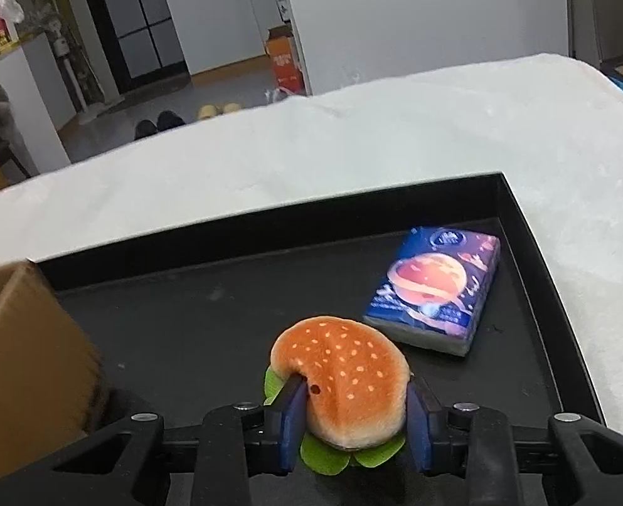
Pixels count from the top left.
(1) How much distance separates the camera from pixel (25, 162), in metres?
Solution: Approx. 1.439 metres.
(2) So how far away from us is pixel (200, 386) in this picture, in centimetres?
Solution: Approx. 21.9 centimetres.
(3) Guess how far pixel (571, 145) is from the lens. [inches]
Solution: Approx. 12.2 inches.
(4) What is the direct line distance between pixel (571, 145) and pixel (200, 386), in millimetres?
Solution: Approx. 304 millimetres.
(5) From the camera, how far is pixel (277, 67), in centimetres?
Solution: Approx. 185.1 centimetres.
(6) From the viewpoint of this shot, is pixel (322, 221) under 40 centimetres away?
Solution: Yes.
